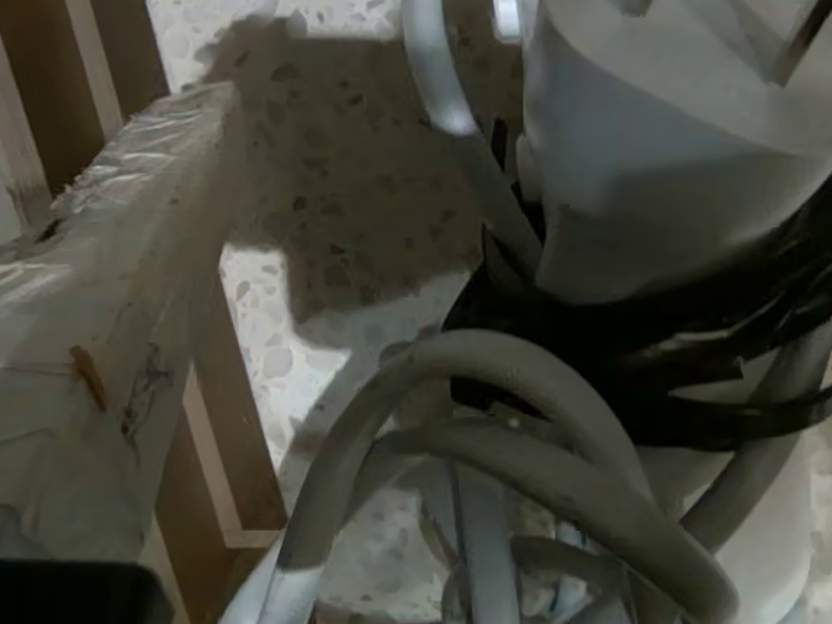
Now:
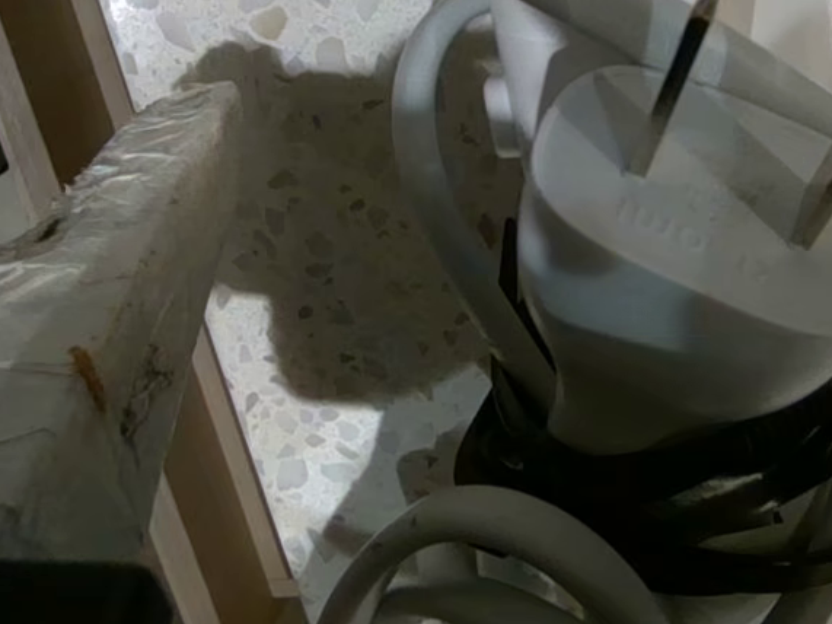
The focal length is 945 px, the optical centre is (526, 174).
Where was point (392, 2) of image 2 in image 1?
out of view
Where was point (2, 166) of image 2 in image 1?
out of view
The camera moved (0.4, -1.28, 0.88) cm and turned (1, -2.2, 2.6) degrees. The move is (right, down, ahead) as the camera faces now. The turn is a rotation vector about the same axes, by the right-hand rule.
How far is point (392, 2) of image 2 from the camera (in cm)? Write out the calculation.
In image 1: out of view, so can't triangulate
Estimated depth ≈ 13.5 cm
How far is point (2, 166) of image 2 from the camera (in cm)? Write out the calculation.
In image 1: out of view, so can't triangulate
Estimated depth ≈ 73.4 cm
